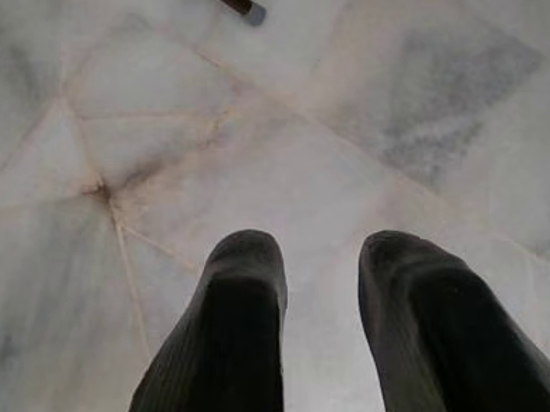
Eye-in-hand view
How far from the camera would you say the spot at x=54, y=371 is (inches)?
Roughly 25.1 inches from the viewpoint.
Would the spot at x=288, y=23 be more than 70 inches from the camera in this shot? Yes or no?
No.
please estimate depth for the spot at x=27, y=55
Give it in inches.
Estimated at 28.6 inches.
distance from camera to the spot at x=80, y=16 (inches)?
About 29.4 inches from the camera.
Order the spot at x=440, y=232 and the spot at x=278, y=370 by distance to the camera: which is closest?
It's the spot at x=278, y=370.
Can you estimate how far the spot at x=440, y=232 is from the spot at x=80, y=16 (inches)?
Around 21.4 inches, point to point.
